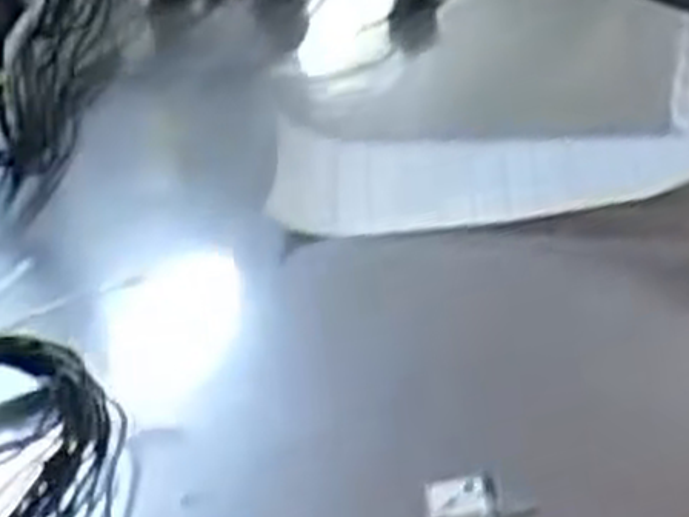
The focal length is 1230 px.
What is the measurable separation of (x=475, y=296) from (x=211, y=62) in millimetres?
393

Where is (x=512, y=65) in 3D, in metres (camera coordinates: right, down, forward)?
(0.164, -0.188, 1.183)

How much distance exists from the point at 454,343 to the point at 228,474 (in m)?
0.16

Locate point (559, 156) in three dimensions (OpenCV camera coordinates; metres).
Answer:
(0.151, -0.072, 0.857)

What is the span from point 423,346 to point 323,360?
2.38 inches

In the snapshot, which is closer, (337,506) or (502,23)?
(337,506)

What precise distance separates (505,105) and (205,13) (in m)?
0.33

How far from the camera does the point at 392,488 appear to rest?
2.185 ft

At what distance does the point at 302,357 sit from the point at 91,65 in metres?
0.41

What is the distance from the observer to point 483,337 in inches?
29.64

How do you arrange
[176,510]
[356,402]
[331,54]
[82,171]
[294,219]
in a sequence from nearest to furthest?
[176,510] → [356,402] → [294,219] → [82,171] → [331,54]

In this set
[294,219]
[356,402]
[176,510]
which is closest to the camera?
[176,510]

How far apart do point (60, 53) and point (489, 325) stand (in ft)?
1.42

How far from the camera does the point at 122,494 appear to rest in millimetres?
659

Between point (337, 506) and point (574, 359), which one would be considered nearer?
point (337, 506)

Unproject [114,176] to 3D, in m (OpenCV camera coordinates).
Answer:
(-0.172, -0.062, 0.929)

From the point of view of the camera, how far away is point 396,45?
1055mm

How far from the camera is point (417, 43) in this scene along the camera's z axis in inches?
42.02

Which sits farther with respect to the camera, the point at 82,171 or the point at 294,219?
the point at 82,171

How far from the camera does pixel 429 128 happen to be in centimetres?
114.7

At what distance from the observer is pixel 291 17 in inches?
43.29

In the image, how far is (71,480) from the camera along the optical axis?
2.206 ft

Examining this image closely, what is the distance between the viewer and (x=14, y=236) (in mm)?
874
